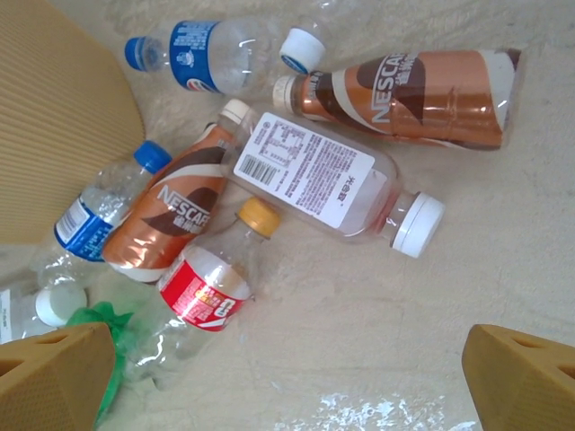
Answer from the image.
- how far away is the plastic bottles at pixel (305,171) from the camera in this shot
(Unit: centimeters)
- 24.5 cm
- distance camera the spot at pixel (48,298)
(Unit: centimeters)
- 31.8 cm
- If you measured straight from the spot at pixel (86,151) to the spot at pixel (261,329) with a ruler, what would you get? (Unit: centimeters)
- 21.0 cm
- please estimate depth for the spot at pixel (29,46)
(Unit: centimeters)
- 25.3 cm
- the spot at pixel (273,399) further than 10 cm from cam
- yep
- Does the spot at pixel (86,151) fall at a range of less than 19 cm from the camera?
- nope
